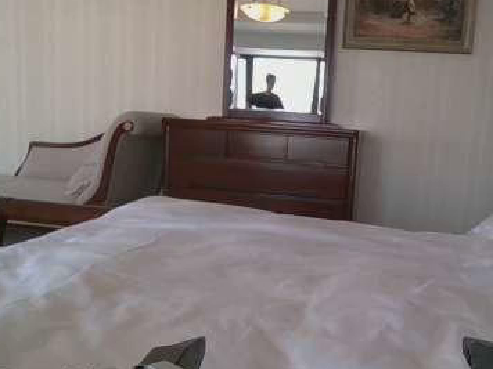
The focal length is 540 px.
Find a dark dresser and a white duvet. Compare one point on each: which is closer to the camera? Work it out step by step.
Dark dresser: at (283, 167), depth ≈ 313.0 cm
White duvet: at (305, 306), depth ≈ 82.2 cm
Comparison: 82.2 < 313.0
Closer to the camera: white duvet
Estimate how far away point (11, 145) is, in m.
3.901
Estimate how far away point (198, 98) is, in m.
3.635
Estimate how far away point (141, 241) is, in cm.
113.3
